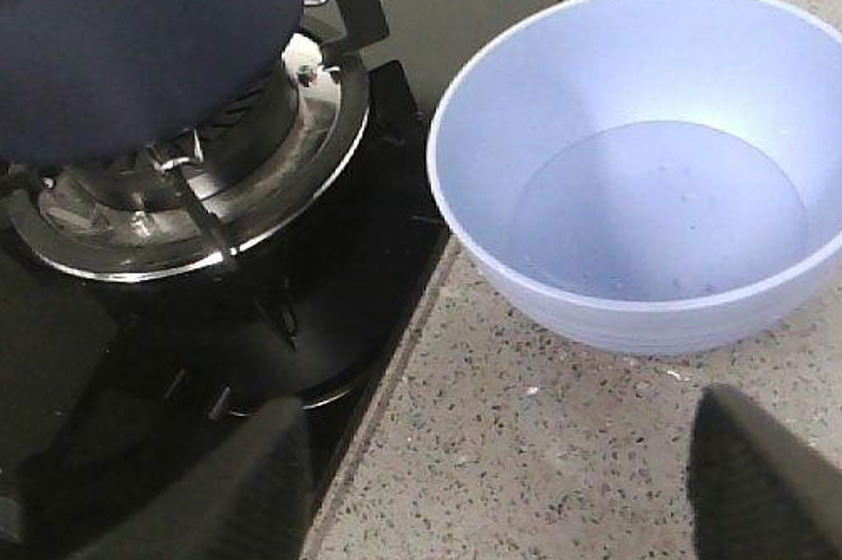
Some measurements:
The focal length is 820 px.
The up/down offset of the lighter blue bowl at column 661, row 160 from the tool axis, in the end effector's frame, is 2 cm down.
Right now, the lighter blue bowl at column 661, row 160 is 24 cm from the gripper tips.
